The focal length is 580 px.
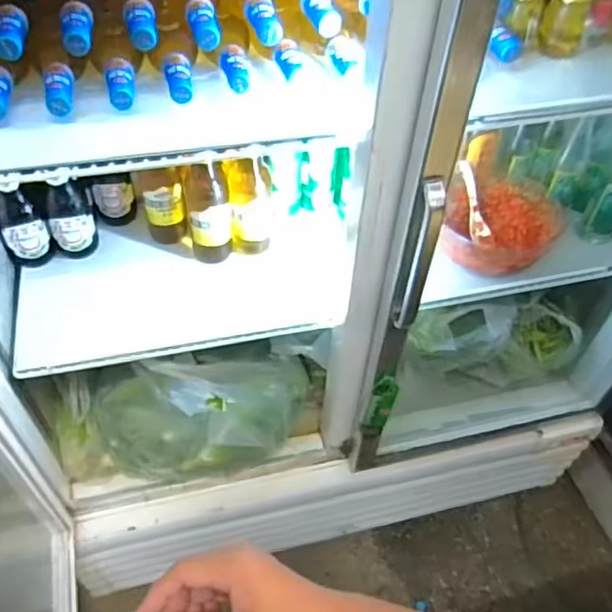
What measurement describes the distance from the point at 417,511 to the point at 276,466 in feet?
1.478

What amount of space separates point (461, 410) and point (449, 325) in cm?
27.0

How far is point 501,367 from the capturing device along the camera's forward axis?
48.75 inches

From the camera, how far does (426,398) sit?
1290mm

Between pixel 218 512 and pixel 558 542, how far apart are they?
89.0 centimetres

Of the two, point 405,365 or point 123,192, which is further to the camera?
point 405,365

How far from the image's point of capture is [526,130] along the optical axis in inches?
39.92

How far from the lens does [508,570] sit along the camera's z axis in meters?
1.428

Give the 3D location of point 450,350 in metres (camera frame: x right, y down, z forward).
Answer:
(0.272, 0.086, 1.102)

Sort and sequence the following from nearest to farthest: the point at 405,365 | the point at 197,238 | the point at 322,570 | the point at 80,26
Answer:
the point at 80,26
the point at 197,238
the point at 405,365
the point at 322,570

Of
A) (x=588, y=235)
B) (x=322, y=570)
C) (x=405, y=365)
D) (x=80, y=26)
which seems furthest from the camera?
(x=322, y=570)

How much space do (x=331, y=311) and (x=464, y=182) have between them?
35.4 centimetres

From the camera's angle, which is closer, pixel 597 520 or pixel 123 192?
pixel 123 192

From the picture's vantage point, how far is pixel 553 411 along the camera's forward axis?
1.295m

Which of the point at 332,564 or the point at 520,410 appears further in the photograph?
the point at 332,564

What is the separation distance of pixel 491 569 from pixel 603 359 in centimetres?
60.0

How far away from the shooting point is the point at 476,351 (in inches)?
44.15

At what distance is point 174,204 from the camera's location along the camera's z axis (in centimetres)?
100.2

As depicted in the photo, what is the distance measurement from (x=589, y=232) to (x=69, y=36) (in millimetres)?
902

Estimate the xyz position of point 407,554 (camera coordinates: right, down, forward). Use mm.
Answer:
(257, 629, 1453)

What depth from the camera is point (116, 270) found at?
1020mm

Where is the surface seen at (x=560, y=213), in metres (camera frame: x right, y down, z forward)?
(0.446, -0.161, 1.038)

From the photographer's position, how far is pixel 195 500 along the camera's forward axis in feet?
3.713
